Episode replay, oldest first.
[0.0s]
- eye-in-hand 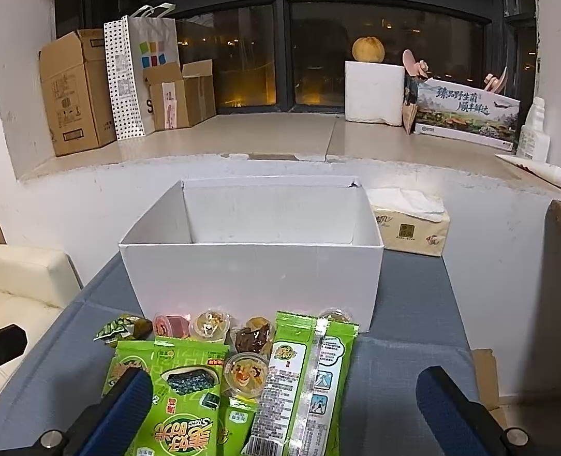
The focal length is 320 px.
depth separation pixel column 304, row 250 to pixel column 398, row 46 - 0.572m
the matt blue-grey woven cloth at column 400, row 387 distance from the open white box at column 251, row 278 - 0.195m
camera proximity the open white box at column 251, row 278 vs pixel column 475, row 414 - Pixel column 475, row 414
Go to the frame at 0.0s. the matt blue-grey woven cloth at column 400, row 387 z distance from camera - 0.280m
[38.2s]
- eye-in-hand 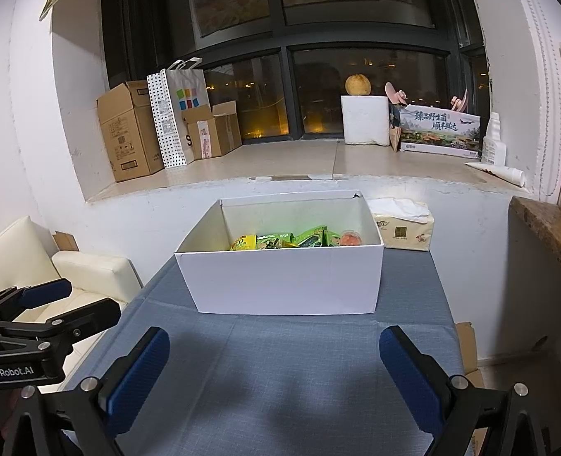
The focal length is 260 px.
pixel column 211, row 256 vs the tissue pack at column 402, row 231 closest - Pixel column 211, row 256
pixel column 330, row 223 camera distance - 0.497m
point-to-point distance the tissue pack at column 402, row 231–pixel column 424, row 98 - 0.757m
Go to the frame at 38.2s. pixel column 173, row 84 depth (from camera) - 0.796m
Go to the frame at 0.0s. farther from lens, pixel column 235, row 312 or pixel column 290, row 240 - Pixel column 290, row 240
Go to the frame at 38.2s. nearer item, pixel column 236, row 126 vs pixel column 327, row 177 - Pixel column 327, row 177
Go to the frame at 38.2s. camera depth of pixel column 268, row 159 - 0.751m
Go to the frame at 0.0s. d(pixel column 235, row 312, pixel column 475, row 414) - 0.309m
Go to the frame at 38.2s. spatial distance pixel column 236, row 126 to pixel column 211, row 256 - 0.864m
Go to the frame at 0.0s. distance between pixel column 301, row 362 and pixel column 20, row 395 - 0.358m
